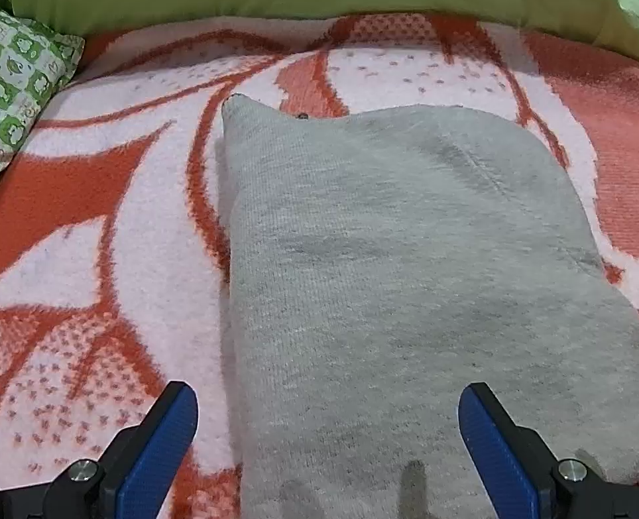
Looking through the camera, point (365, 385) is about 155 millimeters away.
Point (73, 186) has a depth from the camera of 323 millimeters.
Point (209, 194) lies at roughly 299 millimeters from the camera.
